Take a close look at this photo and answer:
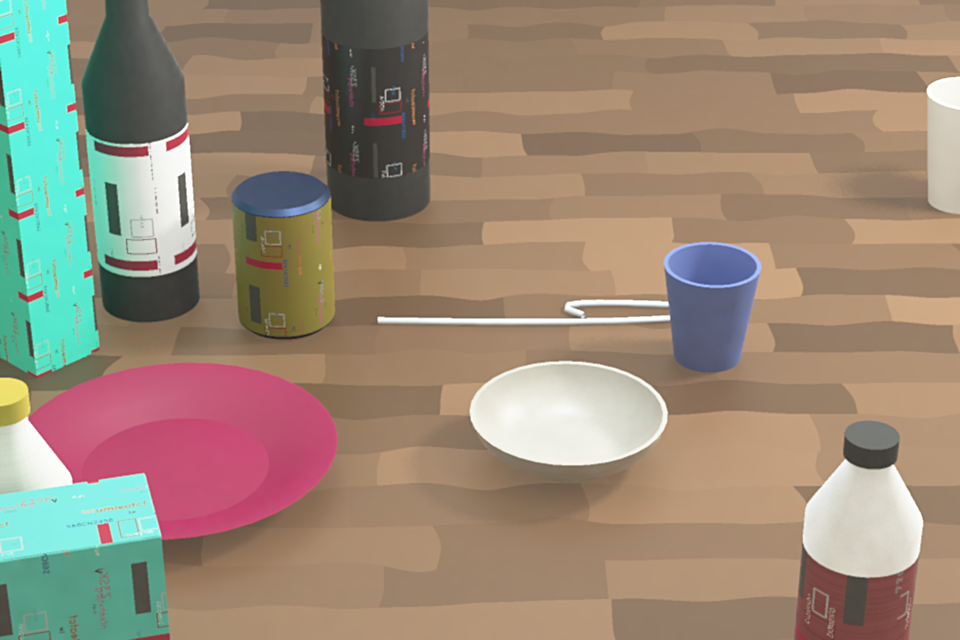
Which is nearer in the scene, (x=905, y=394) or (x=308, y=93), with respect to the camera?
(x=905, y=394)

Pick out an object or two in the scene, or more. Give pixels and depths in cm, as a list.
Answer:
- bottle (860, 545): 119.6 cm
- can (283, 254): 161.1 cm

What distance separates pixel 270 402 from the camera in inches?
60.77

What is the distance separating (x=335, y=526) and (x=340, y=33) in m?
0.485

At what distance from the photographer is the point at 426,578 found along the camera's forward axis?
1384mm

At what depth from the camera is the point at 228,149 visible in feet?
6.400

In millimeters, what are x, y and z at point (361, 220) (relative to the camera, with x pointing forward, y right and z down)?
(1827, -99, -84)

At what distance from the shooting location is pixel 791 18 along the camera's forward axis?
7.316 feet

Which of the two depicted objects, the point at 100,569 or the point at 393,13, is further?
the point at 393,13

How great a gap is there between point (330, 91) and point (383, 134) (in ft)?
0.185

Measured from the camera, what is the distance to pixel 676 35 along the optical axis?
218.9 centimetres

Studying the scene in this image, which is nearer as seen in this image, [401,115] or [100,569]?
[100,569]

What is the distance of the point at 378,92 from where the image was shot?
176.8 cm

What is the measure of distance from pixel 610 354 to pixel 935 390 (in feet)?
0.787

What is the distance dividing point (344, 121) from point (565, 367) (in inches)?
13.87

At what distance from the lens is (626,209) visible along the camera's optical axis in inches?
72.65

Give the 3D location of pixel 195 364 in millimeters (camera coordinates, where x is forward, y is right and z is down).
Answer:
(1575, -206, 32)

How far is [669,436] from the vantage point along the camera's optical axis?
5.025 ft
